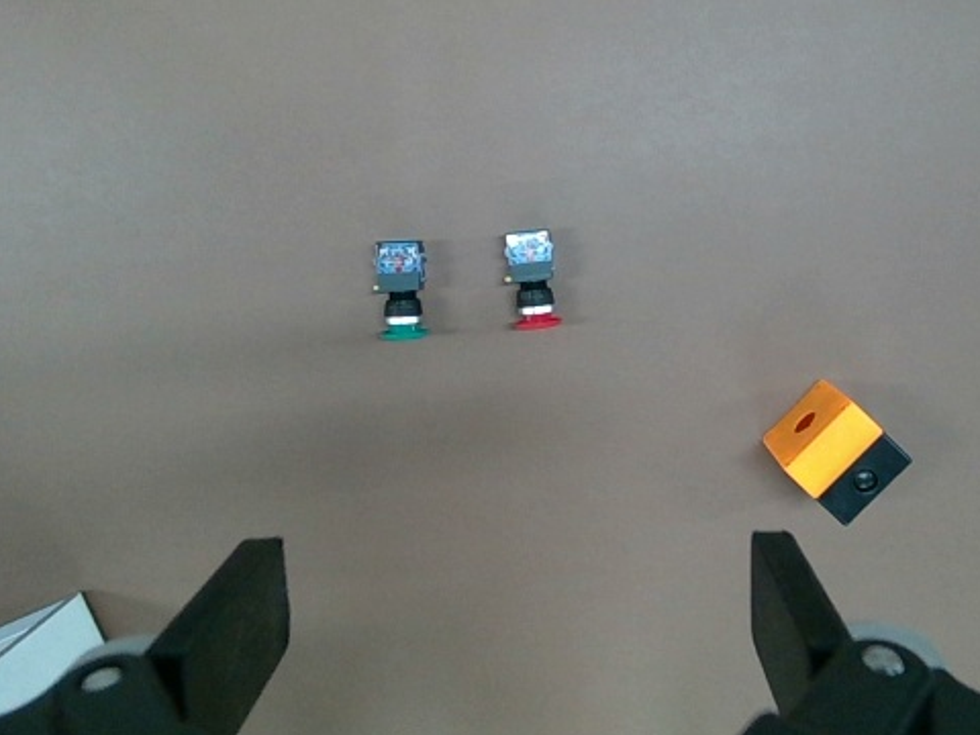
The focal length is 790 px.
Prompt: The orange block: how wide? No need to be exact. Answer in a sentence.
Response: Measured across, the orange block comes to 71 millimetres.

